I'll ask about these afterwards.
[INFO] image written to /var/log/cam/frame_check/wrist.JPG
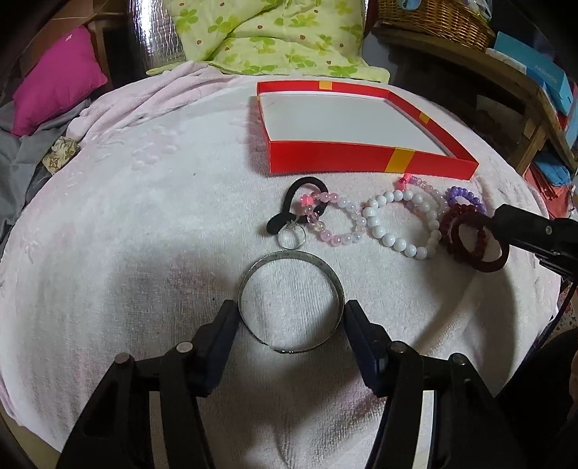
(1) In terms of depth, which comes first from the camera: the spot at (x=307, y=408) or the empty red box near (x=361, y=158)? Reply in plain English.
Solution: That's the spot at (x=307, y=408).
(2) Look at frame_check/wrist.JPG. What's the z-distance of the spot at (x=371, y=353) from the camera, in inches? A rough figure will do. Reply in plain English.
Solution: 3 in.
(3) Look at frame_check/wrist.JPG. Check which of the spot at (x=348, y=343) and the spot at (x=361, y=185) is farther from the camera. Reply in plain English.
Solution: That's the spot at (x=361, y=185).
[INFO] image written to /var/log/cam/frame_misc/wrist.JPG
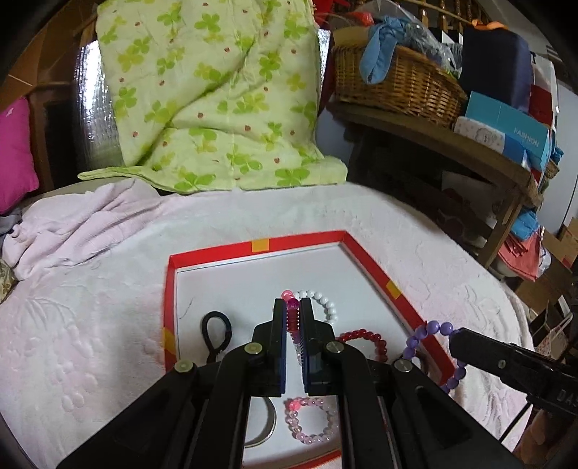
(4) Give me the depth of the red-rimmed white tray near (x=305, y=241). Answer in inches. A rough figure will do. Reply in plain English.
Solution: The depth is 13 in.
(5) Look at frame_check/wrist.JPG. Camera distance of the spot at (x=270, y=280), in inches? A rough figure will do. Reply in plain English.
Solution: Roughly 5 in.
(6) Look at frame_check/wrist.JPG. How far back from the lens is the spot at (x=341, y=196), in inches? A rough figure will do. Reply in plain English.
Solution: 7 in, roughly.
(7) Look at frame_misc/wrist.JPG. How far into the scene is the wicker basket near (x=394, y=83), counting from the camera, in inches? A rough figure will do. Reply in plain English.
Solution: 17 in or so.
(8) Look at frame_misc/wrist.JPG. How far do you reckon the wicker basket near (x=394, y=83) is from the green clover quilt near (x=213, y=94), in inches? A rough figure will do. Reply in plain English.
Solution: Roughly 22 in in a straight line.
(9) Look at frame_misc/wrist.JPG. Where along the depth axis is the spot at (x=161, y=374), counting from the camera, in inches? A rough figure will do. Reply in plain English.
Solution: Depth: 7 in.
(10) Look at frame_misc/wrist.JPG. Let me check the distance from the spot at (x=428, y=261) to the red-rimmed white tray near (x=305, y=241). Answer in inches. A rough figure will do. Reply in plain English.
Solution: The distance is about 10 in.
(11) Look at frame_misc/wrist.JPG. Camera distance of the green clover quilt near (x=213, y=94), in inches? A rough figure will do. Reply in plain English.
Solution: 23 in, roughly.
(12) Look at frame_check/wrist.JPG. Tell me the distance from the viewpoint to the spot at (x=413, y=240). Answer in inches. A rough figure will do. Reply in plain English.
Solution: 6 in, roughly.
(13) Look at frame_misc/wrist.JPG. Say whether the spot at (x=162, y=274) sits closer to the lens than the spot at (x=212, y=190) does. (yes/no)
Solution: Yes
